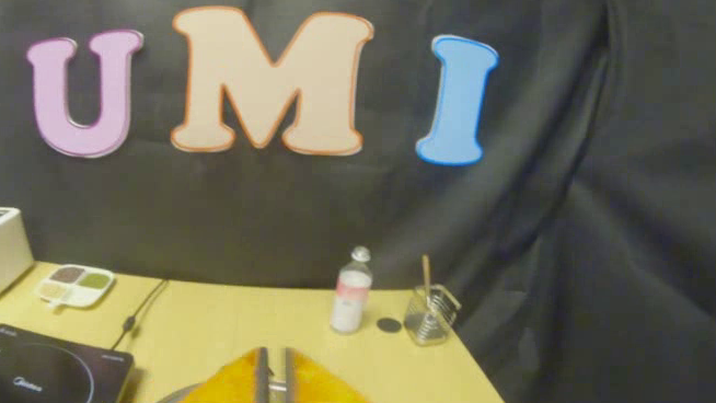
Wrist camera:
The camera's distance to the cooktop @ x=25, y=391 comes out to 0.23 m.
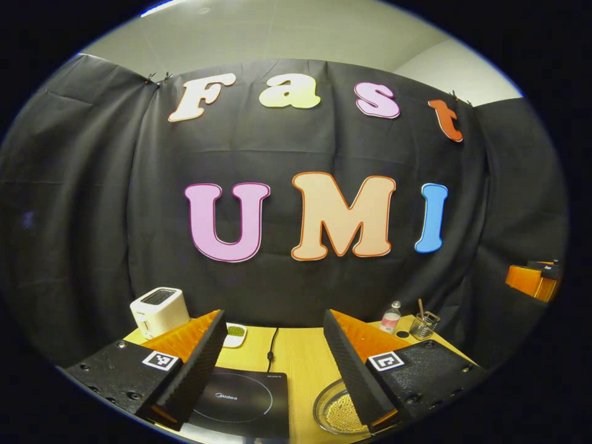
The camera's distance to the point at x=164, y=157 comes out to 0.62 m.
